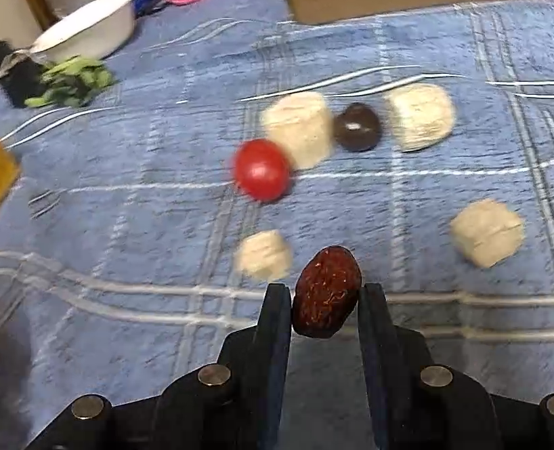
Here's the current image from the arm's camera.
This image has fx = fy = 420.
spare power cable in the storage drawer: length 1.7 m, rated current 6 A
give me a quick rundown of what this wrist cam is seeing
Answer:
Two dark gripper fingers reach in from the bottom, with a wrinkled dark red item at their tips. Behind it is a blue cloth with pale stripes, with several pale chunks, a shiny red ball-like item and a dark round one scattered on it. Along the top edge there's part of a white bowl, something leafy and green, and a brown object, all cut off or blurry.
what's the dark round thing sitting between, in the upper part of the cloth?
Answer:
two pale chunky pieces
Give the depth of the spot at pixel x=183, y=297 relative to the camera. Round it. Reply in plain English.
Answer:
It's 19 cm away.
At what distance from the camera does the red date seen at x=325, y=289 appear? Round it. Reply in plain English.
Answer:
The camera is 12 cm from the red date seen at x=325, y=289.
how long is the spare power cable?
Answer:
1.7 m
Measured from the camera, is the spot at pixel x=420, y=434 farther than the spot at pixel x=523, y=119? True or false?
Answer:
false
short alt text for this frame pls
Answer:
Gripper at a wrinkled red item over striped blue cloth
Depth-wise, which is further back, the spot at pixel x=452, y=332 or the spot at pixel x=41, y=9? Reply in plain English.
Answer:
I'd go with the spot at pixel x=41, y=9.
